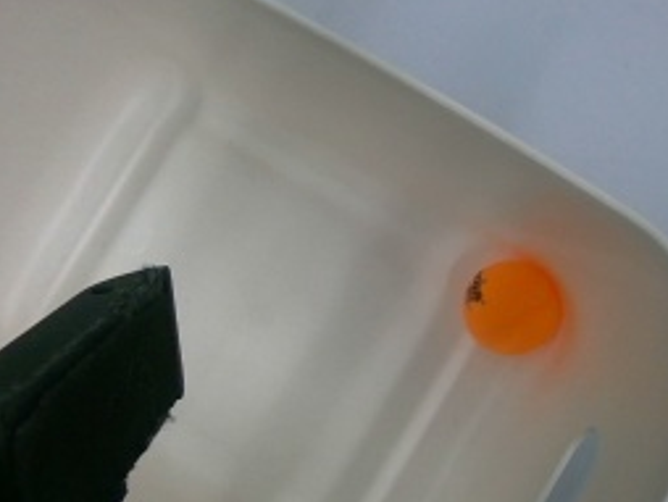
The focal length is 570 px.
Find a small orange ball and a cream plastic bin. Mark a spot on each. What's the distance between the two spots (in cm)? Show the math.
Small orange ball: at (514, 303), depth ≈ 26.3 cm
Cream plastic bin: at (285, 198), depth ≈ 28.0 cm
Offset in the image plane ≈ 12.0 cm
Depth offset = 28.0 - 26.3 = 1.7 cm
Straight-line distance = √(offset in the image plane² + depth offset²) = √(12.0² + 1.7²) = 12.1 cm
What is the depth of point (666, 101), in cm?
27.3
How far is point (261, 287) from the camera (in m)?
0.28
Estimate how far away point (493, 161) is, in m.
0.14
